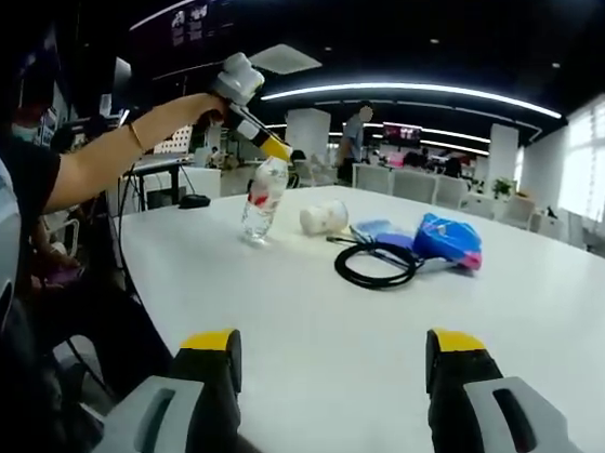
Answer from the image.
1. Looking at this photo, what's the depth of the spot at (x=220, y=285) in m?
0.27
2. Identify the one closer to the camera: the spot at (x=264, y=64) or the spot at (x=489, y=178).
spot at (x=264, y=64)
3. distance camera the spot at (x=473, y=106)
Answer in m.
3.67
